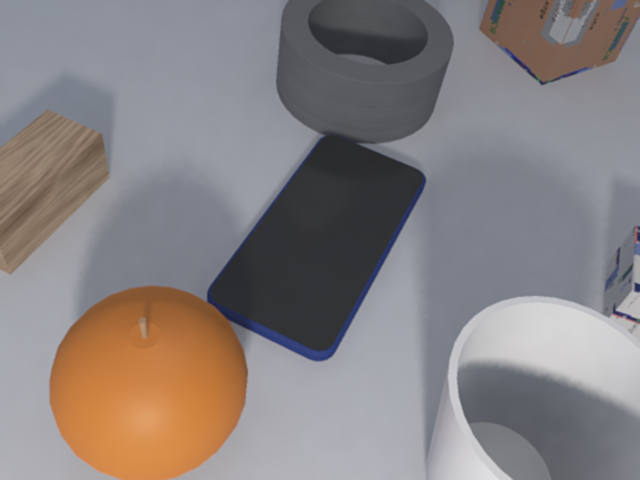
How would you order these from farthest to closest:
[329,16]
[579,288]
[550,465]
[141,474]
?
[329,16] → [579,288] → [550,465] → [141,474]

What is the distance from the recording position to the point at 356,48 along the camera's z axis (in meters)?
0.481

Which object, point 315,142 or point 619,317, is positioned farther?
point 315,142

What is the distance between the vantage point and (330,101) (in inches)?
16.01

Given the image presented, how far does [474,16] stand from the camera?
536 mm

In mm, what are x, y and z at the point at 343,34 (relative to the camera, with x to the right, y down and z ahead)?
(16, -142, 470)

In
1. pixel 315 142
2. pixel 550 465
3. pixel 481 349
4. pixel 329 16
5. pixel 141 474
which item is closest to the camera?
pixel 141 474

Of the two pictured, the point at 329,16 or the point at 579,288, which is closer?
the point at 579,288

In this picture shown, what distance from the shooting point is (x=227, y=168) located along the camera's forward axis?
400mm

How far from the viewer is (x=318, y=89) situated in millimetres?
405

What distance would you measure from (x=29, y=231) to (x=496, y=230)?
253 millimetres

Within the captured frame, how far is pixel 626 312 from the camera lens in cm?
34.4

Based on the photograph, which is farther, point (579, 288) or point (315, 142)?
point (315, 142)

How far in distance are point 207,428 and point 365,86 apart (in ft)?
0.737

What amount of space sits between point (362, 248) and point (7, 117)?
0.227 meters

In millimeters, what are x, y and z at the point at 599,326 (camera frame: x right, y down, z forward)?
(106, 33, 258)

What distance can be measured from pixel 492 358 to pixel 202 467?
13.0 cm

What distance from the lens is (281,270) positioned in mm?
347

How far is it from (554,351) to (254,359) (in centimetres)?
13.5

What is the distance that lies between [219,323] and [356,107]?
7.46 inches

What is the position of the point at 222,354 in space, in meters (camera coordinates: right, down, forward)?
(-0.037, 0.043, 0.255)

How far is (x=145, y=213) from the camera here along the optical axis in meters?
0.371

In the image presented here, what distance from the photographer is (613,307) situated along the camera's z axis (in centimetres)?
35.0
